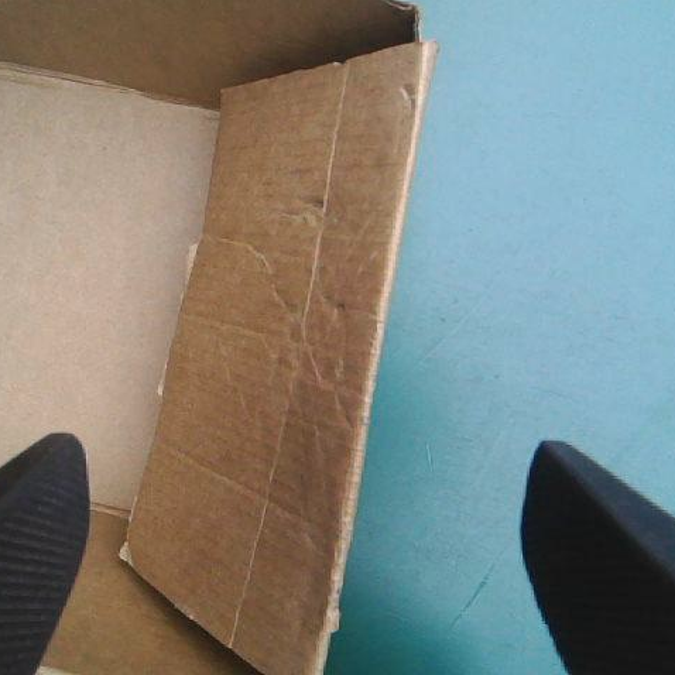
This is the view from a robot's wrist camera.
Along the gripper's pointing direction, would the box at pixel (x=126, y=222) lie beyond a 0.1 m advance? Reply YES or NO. YES
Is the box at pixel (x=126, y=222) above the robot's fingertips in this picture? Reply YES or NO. YES
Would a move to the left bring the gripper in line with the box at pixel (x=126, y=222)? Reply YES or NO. YES
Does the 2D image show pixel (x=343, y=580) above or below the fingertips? below
